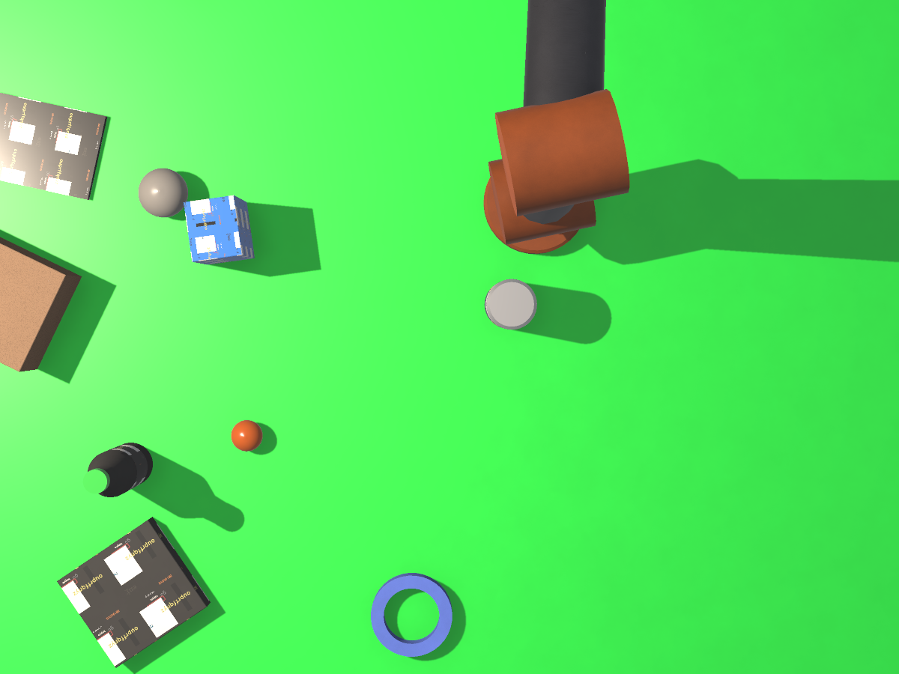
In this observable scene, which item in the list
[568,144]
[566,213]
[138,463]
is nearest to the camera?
[568,144]

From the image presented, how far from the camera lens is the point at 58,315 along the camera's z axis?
7.329 ft

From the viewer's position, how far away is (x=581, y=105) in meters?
1.636

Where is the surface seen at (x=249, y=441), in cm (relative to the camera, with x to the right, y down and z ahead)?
(-27.1, 14.1, 222.6)

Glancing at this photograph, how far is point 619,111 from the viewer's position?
7.413ft

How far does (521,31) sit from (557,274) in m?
0.337

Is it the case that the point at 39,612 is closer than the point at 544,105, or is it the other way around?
the point at 544,105

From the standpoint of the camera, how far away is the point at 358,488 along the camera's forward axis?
7.441 ft

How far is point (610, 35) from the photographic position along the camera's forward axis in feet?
7.407

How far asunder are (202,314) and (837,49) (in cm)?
94.4

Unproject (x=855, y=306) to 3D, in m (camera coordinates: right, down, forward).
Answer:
(0.559, -0.042, 2.264)

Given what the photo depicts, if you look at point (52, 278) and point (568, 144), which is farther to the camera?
point (52, 278)

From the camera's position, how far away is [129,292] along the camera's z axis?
89.12 inches

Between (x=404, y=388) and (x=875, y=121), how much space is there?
742mm

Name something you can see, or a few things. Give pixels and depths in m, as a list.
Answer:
- box (134, 592): 2.234 m

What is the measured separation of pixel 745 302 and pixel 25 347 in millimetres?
971

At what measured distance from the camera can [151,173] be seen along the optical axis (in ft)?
7.247

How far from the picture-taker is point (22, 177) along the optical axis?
2250 millimetres
